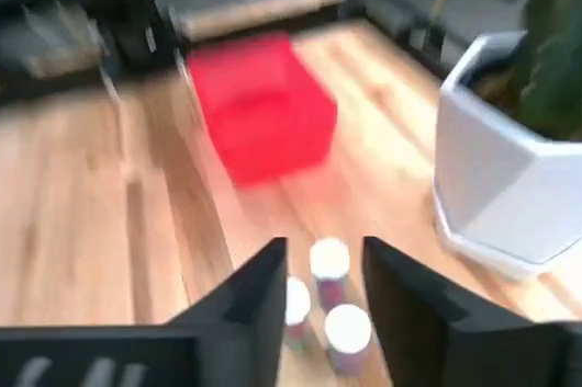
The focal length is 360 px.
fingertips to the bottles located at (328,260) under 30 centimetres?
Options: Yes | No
Yes
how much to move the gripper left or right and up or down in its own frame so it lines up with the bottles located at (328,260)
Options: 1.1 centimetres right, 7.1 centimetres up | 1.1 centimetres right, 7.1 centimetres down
1.1 centimetres right, 7.1 centimetres down
